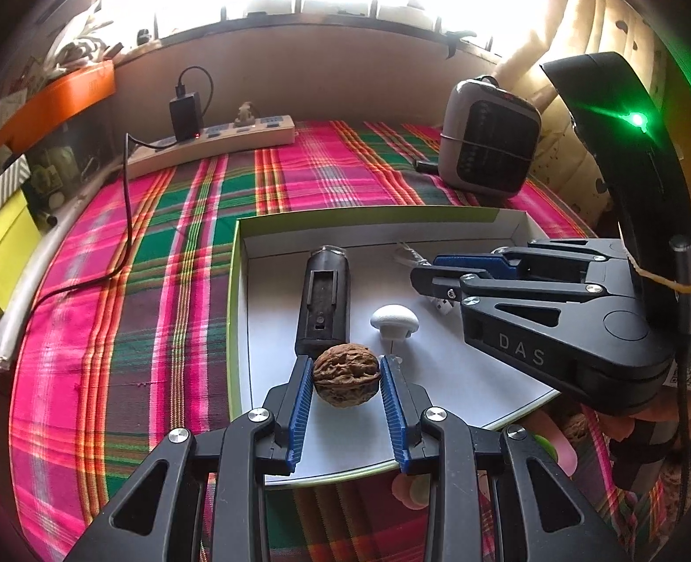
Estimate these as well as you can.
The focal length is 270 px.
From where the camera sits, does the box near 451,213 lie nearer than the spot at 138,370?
nope

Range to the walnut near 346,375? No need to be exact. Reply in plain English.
The distance between the camera and the walnut near 346,375 comes out to 11 centimetres.

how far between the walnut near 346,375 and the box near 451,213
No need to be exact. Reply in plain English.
The vector from the walnut near 346,375 to the box near 451,213 has a length of 15 centimetres.

